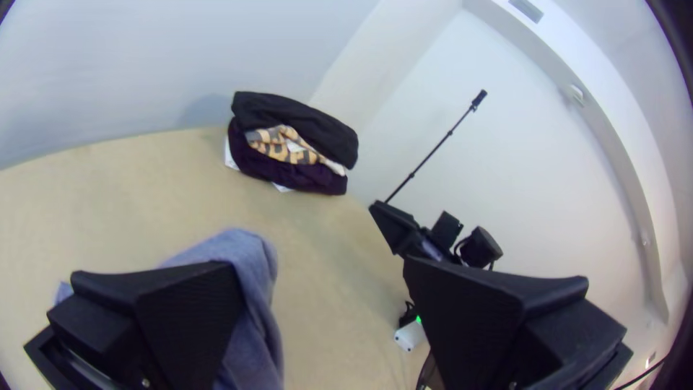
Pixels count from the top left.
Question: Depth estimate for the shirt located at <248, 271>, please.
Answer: 9.3 cm

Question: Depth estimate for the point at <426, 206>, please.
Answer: 182.8 cm

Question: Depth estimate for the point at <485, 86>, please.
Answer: 138.2 cm

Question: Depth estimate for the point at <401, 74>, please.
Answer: 154.0 cm

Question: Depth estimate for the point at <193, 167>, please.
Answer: 45.0 cm

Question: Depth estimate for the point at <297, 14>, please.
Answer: 61.1 cm

